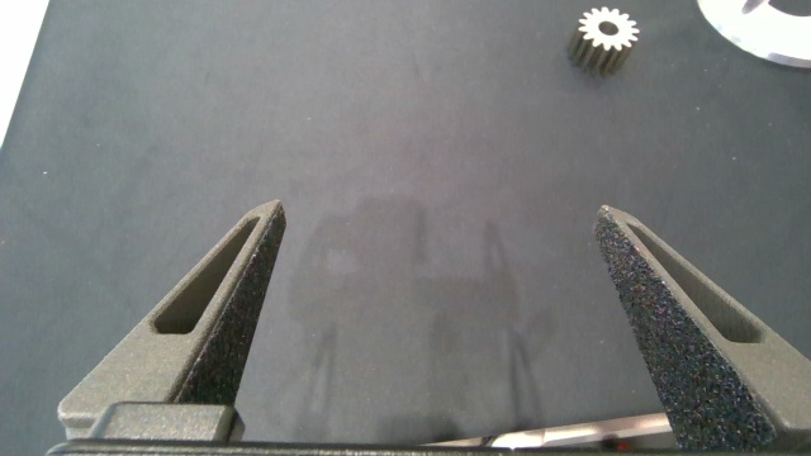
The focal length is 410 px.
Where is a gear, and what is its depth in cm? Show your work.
Position in the image: (603, 37)
Edge pixels: (578, 27), (628, 54)
Apparent span = sqrt((628 - 578)^2 + (54 - 27)^2) = 57 px
True span ≈ 4.0 cm
Distance = focal length * true span / apparent span = 410 * 4.0 / 57 = 28.8 cm
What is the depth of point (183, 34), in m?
0.318
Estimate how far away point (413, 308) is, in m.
0.238
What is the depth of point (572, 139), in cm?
28.5
